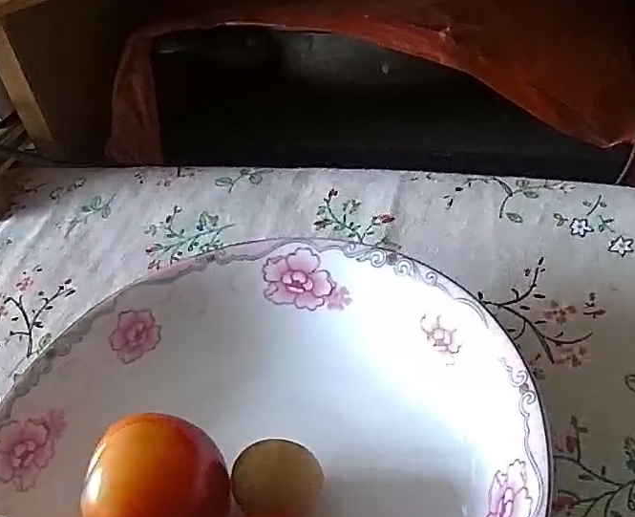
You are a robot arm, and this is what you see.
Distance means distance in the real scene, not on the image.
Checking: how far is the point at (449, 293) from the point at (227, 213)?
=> Just about 15 centimetres.
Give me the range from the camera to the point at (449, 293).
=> Looks like 21 centimetres.
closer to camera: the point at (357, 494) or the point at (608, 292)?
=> Closer: the point at (357, 494)
